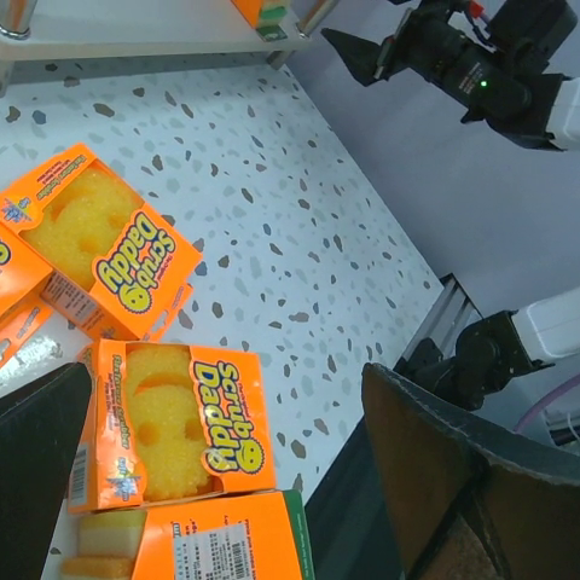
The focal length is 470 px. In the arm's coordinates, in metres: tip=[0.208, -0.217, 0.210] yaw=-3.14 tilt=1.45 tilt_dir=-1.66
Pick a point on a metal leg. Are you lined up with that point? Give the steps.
Metal leg: pixel (6, 23)
Spot straight below the gripper: (40, 480)
Offset right in the image ≈ -0.111 m
Offset up in the image ≈ 0.282 m
Image right, in the arm's axes = (cos(yaw), sin(yaw)) = (cos(-3.14), sin(-3.14)) = (-1.000, -0.002)
Image up, in the arm's axes = (-sin(yaw), cos(yaw)) = (0.002, -1.000)
Move = offset right * image right + offset up * image up = -0.111 * (-1.000, -0.002) + 0.282 * (0.002, -1.000) = (0.112, -0.282) m
New position = tip + move = (0.208, -0.217) + (0.112, -0.282) = (0.320, -0.499) m
Distance to move = sqrt(0.112^2 + (-0.282)^2) = 0.303 m
Lined up (within 0.02 m)? 0.303 >= 0.02, so no
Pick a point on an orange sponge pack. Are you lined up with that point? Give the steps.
Orange sponge pack: pixel (125, 265)
Spot straight below the gripper: (40, 480)
Offset right in the image ≈ 0.016 m
Offset up in the image ≈ 0.144 m
Image right, in the arm's axes = (cos(yaw), sin(yaw)) = (cos(-3.14), sin(-3.14)) = (-1.000, -0.002)
Image up, in the arm's axes = (-sin(yaw), cos(yaw)) = (0.002, -1.000)
Move = offset right * image right + offset up * image up = 0.016 * (-1.000, -0.002) + 0.144 * (0.002, -1.000) = (-0.016, -0.144) m
New position = tip + move = (0.208, -0.217) + (-0.016, -0.144) = (0.192, -0.361) m
Distance to move = sqrt((-0.016)^2 + (-0.144)^2) = 0.145 m
Lined up (within 0.02 m)? 0.145 >= 0.02, so no
